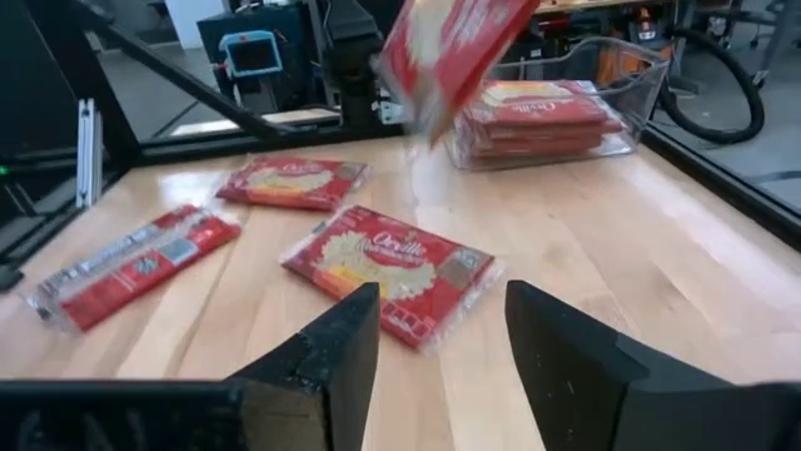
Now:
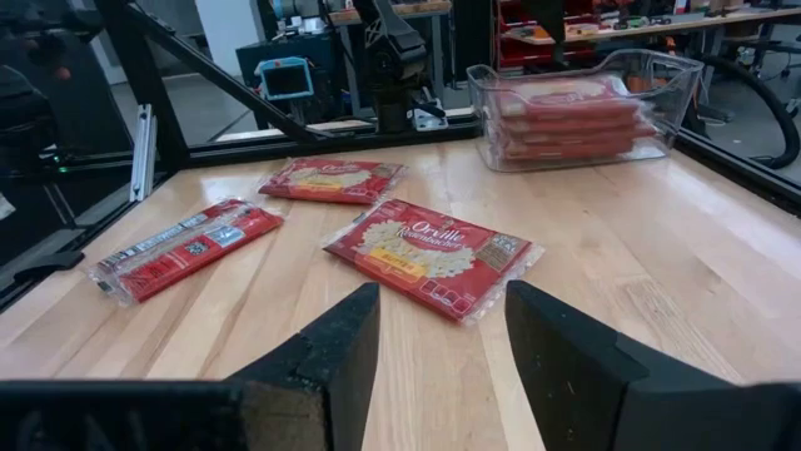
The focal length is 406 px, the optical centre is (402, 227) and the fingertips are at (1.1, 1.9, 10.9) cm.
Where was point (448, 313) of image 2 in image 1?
[406, 339]
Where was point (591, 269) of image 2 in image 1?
[553, 285]
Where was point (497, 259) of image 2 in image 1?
[459, 277]
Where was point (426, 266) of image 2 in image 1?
[386, 285]
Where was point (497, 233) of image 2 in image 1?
[460, 246]
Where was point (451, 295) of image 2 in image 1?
[410, 318]
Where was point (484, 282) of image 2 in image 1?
[445, 303]
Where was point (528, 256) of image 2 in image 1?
[490, 272]
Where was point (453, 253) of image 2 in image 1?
[414, 270]
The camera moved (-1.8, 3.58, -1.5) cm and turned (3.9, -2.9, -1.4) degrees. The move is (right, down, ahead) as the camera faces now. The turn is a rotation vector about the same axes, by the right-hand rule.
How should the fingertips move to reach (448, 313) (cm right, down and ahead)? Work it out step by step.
In image 1: (406, 339)
Lens distortion: small
With the camera's turn undone = (406, 339) rotated by (-3.9, 2.9, 1.4) degrees = (424, 370)
Shift in y = 370 - 313 = 57 px
Pixels from centre = 370 - 227 = 143 px
Depth = (focal length * move down - pixels from centre * move ahead) / shift = (406 * 3.58 - 143 * (-1.5)) / 57 = (1453.48 - (-214.5)) / 57 = 1667.98 / 57 = 29.3 cm
Right of the camera = (x - centre x) * depth / focal length = (448 - 402) * 29.3 / 406 = 3.3 cm
Down from the camera = (y - centre y) * depth / focal length = (313 - 227) * 29.3 / 406 = 6.2 cm
Offset = (right, down, depth) - fingertips = (3.3, 6.2, 29.3) - (1.1, 1.9, 10.9) = (2.2, 4.3, 18.4) cm
Between the fingers? no
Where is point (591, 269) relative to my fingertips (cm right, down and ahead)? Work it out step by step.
In image 1: (553, 285)
Lens distortion: small
With the camera's turn undone = (553, 285) rotated by (-3.9, 2.9, 1.4) degrees = (577, 319)
Shift in y = 319 - 269 = 50 px
Pixels from centre = 319 - 227 = 92 px
Depth = (focal length * move down - pixels from centre * move ahead) / shift = (406 * 3.58 - 92 * (-1.5)) / 50 = (1453.48 - (-138)) / 50 = 1591.48 / 50 = 31.8 cm
Right of the camera = (x - centre x) * depth / focal length = (591 - 402) * 31.8 / 406 = 14.8 cm
Down from the camera = (y - centre y) * depth / focal length = (269 - 227) * 31.8 / 406 = 3.3 cm
Offset = (right, down, depth) - fingertips = (14.8, 3.3, 31.8) - (1.1, 1.9, 10.9) = (13.7, 1.4, 20.9) cm
Between the fingers? no
